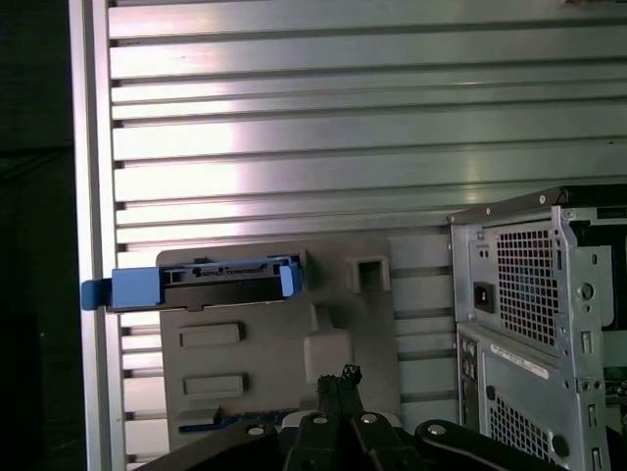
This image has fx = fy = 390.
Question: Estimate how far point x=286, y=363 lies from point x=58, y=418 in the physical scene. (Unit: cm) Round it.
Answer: 117 cm

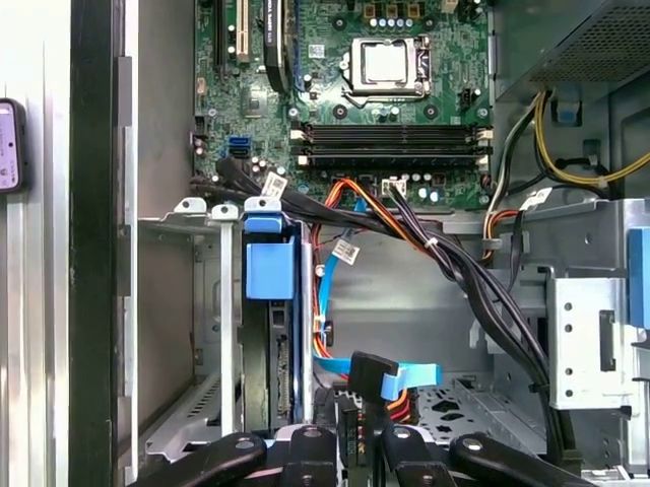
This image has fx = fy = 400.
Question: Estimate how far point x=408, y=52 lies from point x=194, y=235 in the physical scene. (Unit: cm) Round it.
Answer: 24 cm

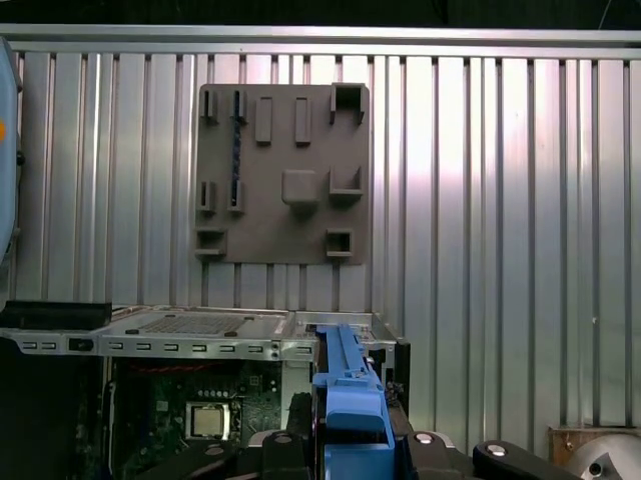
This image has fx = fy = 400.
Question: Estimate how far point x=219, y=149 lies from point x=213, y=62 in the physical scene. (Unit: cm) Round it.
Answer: 11 cm

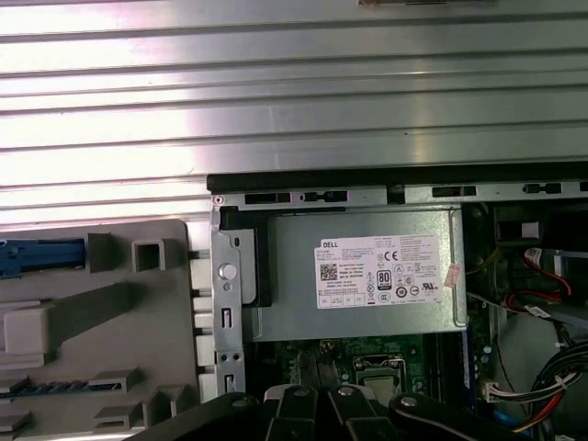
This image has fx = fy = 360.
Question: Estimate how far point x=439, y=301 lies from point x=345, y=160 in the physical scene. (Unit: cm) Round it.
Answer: 20 cm

